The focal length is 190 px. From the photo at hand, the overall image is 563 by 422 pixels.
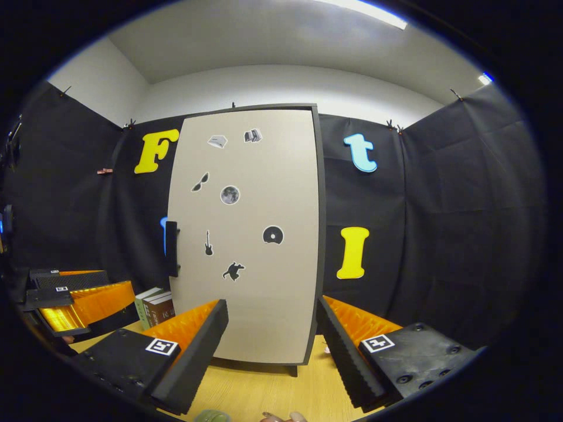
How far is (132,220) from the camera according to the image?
844 mm

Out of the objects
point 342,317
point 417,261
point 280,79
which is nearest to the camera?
point 342,317

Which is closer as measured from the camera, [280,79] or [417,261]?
[417,261]

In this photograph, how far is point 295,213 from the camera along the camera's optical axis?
398 mm

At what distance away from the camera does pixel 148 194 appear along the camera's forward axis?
0.88 metres

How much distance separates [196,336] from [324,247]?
334 mm

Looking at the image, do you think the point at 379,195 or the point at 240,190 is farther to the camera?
the point at 379,195

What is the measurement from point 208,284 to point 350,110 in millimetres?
1374

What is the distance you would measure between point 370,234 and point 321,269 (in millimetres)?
676

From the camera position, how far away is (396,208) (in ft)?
3.10

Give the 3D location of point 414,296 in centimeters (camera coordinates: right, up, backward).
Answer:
(74.8, -52.4, -74.3)

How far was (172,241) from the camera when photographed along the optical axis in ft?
1.25

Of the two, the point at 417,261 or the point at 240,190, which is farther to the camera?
the point at 417,261

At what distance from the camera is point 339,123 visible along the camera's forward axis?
103.7cm

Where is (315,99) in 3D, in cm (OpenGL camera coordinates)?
(25.0, 87.8, -108.7)

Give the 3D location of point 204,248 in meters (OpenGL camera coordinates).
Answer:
(-0.174, -0.097, -0.392)

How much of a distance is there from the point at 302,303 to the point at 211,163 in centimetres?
43.1

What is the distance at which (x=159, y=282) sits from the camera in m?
0.82

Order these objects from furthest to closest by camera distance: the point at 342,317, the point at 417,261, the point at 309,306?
the point at 417,261 > the point at 309,306 > the point at 342,317

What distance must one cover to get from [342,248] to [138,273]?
45.85 inches

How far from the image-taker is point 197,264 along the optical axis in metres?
0.39

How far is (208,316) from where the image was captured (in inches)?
4.25

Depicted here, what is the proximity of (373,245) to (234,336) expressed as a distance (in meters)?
0.84
